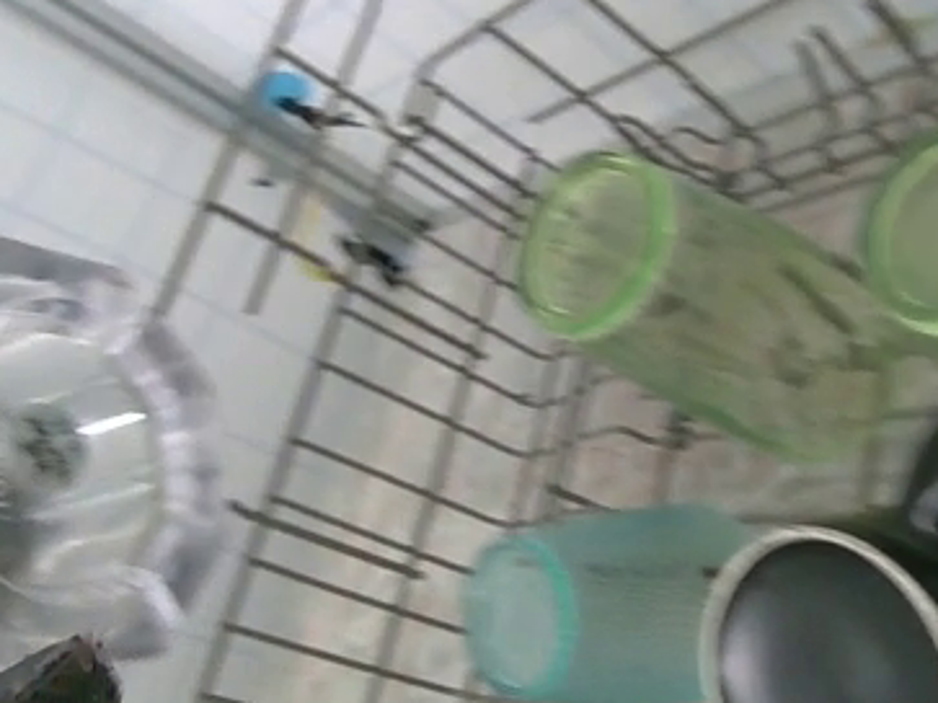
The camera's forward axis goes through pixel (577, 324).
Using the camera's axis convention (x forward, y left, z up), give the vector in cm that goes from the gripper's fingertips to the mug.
(14.0, -7.4, -4.6)
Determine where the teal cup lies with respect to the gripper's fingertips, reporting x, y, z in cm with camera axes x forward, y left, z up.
(23.7, -0.4, -5.7)
